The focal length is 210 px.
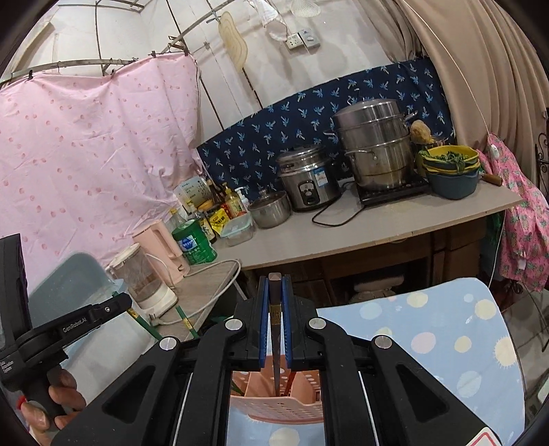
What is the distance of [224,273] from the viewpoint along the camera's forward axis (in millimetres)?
666

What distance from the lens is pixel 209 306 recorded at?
21.31 inches

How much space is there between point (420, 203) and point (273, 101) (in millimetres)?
923

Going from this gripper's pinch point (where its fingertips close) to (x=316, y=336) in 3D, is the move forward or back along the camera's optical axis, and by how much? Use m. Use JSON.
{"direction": "back", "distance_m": 0.059}

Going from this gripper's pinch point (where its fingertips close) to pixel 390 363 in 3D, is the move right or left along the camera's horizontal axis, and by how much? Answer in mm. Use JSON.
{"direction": "right", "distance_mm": 35}

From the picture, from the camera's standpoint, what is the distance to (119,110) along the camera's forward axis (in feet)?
2.31

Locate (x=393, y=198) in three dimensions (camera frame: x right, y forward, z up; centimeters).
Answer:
(42.6, 68.5, 11.5)

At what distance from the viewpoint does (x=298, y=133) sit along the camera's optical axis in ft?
3.29

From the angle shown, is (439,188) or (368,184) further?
(368,184)

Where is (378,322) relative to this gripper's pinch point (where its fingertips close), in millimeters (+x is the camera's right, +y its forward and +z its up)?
(201, 230, -145)

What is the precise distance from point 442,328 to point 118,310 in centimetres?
47.8

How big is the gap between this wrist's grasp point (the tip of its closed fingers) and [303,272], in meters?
0.71

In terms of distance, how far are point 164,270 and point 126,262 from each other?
0.17 metres

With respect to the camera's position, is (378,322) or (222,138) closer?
(378,322)

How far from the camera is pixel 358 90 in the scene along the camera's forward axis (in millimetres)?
806

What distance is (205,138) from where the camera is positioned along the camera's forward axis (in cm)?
124.1

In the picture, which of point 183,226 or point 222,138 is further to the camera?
point 222,138

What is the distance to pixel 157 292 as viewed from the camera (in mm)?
606

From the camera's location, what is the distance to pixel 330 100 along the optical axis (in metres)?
0.87

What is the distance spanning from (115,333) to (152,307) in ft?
0.77

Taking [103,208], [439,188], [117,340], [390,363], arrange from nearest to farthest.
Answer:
1. [390,363]
2. [117,340]
3. [439,188]
4. [103,208]

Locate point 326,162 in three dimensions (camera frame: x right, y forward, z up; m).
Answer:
(0.210, 0.838, 0.282)

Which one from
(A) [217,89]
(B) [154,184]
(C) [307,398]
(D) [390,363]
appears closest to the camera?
(D) [390,363]

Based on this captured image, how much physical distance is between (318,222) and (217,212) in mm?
523

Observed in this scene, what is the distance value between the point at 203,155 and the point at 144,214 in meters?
0.57

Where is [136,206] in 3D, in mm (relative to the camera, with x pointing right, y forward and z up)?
(-598, 765, 105)

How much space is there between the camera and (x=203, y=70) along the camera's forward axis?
1010mm
